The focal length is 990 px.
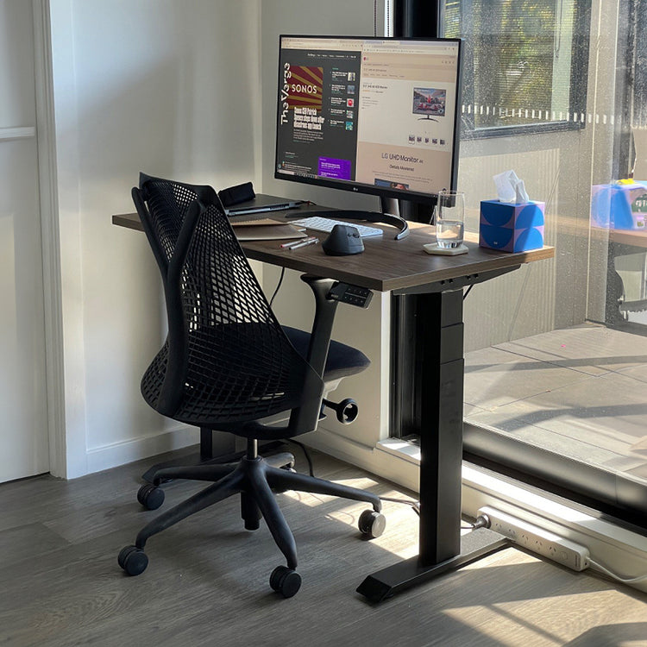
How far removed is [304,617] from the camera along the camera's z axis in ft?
7.54

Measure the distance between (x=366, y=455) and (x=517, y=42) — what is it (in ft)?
4.36

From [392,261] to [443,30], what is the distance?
92cm

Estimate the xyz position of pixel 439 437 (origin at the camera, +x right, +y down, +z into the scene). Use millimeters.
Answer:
(280, 276, 2383)

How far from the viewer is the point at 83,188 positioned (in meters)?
2.97

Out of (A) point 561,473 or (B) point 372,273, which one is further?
(A) point 561,473

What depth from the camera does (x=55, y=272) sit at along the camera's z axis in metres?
2.97

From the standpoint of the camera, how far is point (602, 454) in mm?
2574

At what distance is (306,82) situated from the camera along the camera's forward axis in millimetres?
2797

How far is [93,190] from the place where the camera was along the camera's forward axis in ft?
9.82

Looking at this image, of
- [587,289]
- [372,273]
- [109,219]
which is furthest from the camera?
[109,219]

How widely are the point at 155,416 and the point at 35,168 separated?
901 millimetres

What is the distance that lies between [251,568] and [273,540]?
0.15m

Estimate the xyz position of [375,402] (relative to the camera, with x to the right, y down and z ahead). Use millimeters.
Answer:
(164, 248, 3098)

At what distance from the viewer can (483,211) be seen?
93.7 inches

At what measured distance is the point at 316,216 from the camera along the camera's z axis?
281 centimetres

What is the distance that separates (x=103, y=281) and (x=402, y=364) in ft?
3.18

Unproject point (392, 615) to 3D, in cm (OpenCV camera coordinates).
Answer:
(16, 68, 230)

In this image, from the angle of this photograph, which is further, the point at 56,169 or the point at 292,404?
the point at 56,169

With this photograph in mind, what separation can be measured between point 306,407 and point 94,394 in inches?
39.4

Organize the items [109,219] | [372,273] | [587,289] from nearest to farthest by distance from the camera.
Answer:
1. [372,273]
2. [587,289]
3. [109,219]

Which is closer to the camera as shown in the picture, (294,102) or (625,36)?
(625,36)

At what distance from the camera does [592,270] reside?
255 cm
